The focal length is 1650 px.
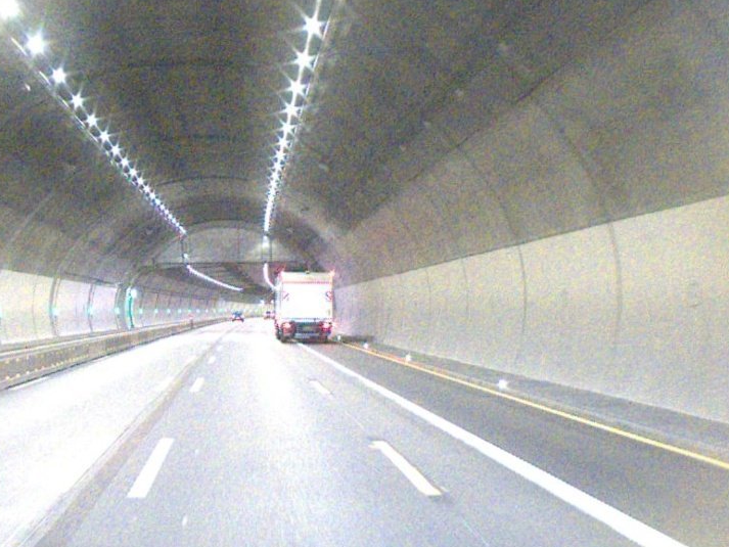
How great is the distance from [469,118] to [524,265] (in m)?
5.12

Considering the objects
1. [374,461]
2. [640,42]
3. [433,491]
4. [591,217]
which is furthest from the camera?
[591,217]

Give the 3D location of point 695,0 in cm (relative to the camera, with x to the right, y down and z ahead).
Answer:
(397, -311, 2007)

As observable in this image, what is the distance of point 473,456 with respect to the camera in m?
18.4

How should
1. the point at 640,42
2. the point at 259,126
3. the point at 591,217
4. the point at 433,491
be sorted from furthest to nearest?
the point at 259,126 → the point at 591,217 → the point at 640,42 → the point at 433,491

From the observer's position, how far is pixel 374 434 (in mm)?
21617

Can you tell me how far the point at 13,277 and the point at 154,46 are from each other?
2934 centimetres

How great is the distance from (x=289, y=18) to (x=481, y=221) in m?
9.20

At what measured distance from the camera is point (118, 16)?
38258 mm

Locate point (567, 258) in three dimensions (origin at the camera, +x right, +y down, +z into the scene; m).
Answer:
(4.23, -0.30, 34.76)

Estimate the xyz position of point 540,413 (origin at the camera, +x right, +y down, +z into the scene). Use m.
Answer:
(2.79, 2.12, 26.30)

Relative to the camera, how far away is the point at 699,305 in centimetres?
2507

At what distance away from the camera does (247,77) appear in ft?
156

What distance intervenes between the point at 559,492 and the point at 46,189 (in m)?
50.8

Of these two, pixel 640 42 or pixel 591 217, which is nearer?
pixel 640 42

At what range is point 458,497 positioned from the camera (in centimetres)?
1424

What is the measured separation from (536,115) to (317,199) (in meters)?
48.1

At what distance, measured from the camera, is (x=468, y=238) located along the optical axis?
47139mm

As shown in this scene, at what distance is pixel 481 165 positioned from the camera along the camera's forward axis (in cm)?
3918

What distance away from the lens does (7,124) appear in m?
46.8

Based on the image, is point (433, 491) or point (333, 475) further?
point (333, 475)

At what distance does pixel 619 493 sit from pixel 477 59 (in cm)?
1761
